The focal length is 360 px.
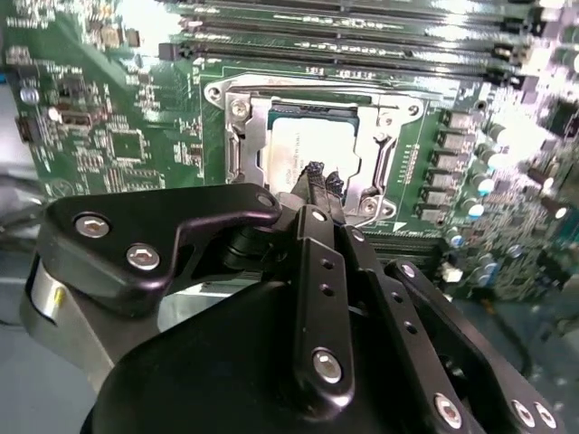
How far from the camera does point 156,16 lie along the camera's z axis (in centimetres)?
15.0

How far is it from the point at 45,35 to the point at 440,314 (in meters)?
0.192

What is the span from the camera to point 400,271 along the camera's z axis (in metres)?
0.115

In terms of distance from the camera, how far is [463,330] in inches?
3.89

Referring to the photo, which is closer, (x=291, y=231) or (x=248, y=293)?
(x=248, y=293)

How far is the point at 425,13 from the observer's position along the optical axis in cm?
14.7

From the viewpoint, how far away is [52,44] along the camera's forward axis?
0.516ft

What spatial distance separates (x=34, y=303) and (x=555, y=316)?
10.25 inches

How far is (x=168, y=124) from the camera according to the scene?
0.175 m

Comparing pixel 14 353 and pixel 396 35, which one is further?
pixel 14 353

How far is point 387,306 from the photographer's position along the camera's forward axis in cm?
8.7

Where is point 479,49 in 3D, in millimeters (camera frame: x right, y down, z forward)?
(83, -72, 154)

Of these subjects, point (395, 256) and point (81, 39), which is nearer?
point (81, 39)

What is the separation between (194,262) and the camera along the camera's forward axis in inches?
3.90

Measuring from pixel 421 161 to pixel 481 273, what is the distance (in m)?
0.084

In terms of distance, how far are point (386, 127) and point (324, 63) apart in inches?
1.65

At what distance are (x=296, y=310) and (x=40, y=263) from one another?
0.172 feet

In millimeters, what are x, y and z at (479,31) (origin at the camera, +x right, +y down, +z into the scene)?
(81, -78, 150)

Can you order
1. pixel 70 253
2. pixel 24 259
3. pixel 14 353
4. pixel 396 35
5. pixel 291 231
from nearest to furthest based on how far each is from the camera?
pixel 70 253, pixel 291 231, pixel 396 35, pixel 14 353, pixel 24 259

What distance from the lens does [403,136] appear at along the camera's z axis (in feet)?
0.580

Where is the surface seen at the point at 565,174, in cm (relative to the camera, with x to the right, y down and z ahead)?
(14.6, -2.2, 18.6)

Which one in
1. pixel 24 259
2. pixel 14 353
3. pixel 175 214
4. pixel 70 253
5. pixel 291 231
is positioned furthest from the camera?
pixel 24 259

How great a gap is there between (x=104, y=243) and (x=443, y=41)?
6.09 inches
